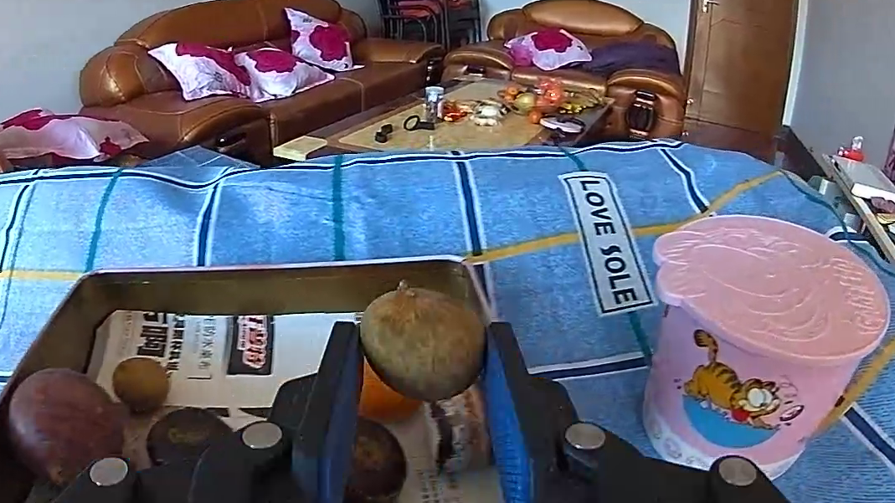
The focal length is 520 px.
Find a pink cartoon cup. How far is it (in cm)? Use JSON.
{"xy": [776, 313], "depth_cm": 14.2}
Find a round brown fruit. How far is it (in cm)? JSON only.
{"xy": [422, 339], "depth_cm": 10.8}
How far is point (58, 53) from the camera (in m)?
1.950
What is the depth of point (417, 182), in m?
0.312
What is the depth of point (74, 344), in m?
0.204
